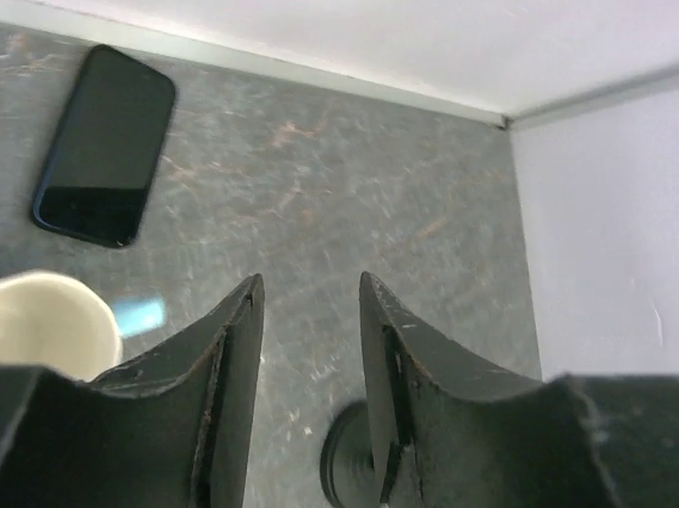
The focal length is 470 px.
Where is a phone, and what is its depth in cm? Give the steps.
Position in the image: (92, 191)
Edges: (79, 238), (131, 59)
Apparent size = sqrt((131 - 79)^2 + (238 - 59)^2) = 186 px
True size: about 14.7 cm
Depth = focal length * true size / apparent size = 470 * 14.7 / 186 = 37.1 cm
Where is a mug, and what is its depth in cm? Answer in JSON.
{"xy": [35, 317], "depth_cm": 25.6}
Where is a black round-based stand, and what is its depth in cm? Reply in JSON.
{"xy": [347, 475], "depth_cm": 46.3}
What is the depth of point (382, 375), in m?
0.088
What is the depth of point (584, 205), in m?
0.758
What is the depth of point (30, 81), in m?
0.334
